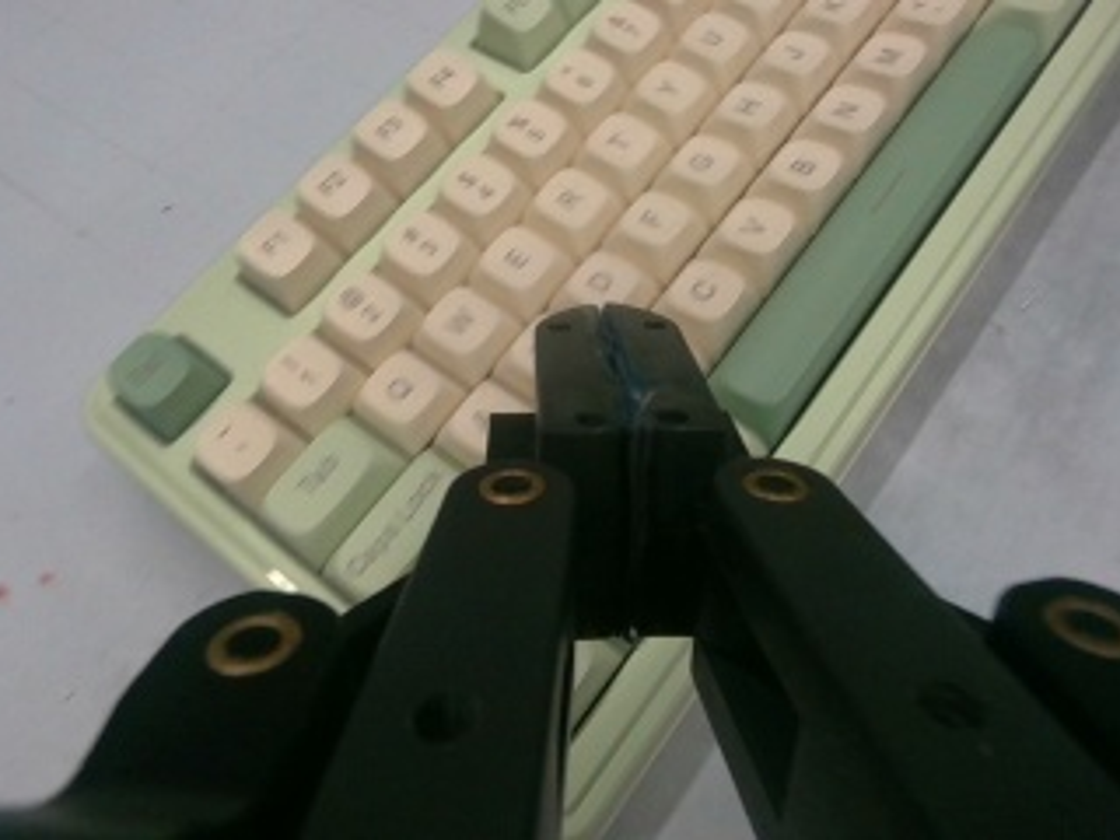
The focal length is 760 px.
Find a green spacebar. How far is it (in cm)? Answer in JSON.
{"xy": [792, 341], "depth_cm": 14.7}
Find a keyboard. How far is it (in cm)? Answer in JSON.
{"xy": [743, 166], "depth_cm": 16.7}
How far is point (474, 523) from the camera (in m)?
0.073
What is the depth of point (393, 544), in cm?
14.0
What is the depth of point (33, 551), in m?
0.188
